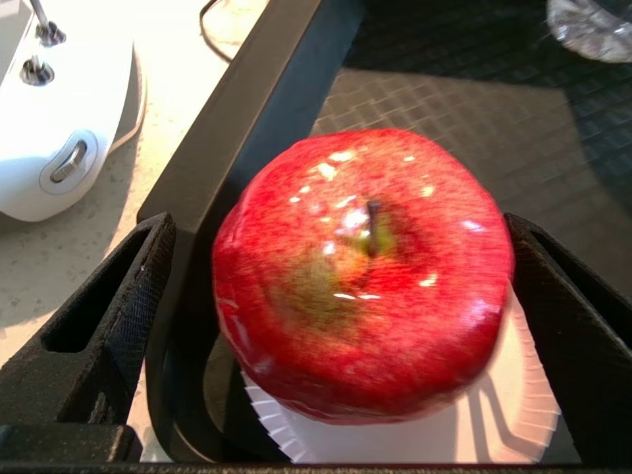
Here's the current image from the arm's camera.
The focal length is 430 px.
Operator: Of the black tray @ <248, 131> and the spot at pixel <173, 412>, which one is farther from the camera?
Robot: black tray @ <248, 131>
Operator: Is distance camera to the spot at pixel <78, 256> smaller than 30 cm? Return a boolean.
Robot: true
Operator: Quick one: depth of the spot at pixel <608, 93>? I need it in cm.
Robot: 22
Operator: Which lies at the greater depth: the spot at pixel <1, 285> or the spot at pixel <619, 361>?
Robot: spot at pixel <1, 285>
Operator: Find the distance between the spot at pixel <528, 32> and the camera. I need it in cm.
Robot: 24
